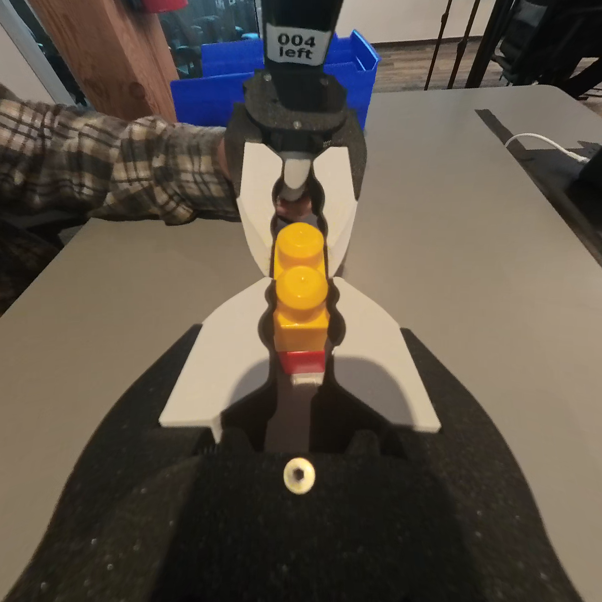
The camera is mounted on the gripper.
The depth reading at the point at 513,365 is 19.1 centimetres.
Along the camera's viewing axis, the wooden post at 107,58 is 54.6 centimetres out.
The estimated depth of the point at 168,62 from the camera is 64.6 centimetres.
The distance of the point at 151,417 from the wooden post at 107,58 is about 82.7 centimetres.
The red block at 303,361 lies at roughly 16.3 centimetres from the camera.
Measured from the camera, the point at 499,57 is 176.4 centimetres away.
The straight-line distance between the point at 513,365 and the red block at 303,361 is 16.1 centimetres.
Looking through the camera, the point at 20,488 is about 16.6 centimetres away.
